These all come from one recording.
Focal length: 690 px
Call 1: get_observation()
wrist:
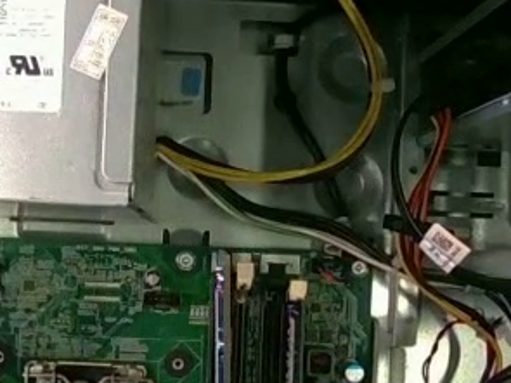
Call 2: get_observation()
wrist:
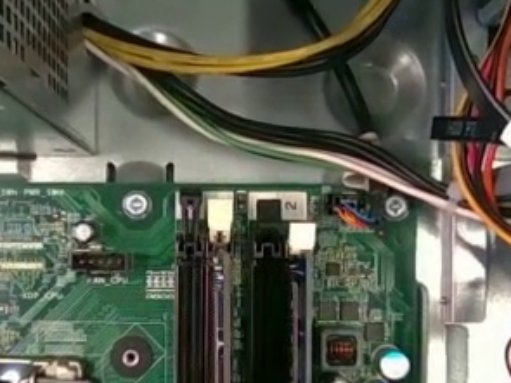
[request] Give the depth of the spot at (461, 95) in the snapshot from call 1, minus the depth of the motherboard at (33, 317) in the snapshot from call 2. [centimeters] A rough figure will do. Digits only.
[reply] 6
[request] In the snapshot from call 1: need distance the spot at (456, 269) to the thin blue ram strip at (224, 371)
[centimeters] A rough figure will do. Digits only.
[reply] 11
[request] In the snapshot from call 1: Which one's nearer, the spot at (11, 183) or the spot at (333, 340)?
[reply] spot at (11, 183)
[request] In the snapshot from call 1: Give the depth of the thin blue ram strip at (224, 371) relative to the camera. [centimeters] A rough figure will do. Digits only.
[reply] 28
